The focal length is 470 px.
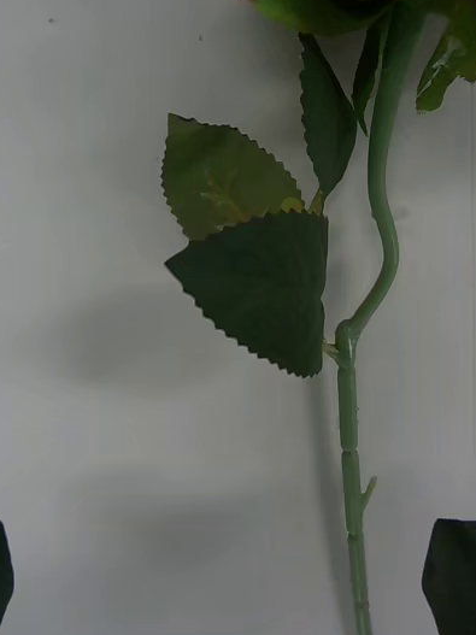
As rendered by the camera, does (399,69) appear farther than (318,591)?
No

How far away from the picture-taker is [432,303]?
15.2 centimetres

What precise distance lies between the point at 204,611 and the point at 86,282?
12.9 centimetres

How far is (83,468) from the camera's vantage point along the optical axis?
15.0 cm

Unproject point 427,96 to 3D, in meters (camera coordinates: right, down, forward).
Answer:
(0.051, -0.060, 0.127)

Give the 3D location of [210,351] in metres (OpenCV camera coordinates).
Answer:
(-0.009, 0.010, 0.145)

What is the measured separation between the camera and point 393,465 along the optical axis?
0.169 metres

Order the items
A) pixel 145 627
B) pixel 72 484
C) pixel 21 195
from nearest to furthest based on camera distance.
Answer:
pixel 21 195
pixel 72 484
pixel 145 627

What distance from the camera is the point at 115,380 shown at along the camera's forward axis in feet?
0.468

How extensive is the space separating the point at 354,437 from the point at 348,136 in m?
0.095

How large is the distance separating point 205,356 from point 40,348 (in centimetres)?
4.9

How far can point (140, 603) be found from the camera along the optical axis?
16.9cm

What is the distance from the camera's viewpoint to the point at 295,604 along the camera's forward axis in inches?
7.13

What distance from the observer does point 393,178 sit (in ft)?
0.452

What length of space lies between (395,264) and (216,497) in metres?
0.096

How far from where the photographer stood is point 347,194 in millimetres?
137

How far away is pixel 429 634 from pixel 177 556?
0.371 feet

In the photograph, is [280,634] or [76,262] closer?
[76,262]

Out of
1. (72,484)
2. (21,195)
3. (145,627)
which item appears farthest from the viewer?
(145,627)

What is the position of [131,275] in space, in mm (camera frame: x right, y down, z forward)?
(-30, -12, 134)

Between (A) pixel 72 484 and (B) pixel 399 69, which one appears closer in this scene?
(B) pixel 399 69

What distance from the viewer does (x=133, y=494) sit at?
6.12 inches

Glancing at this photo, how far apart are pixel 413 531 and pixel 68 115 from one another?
7.16 inches
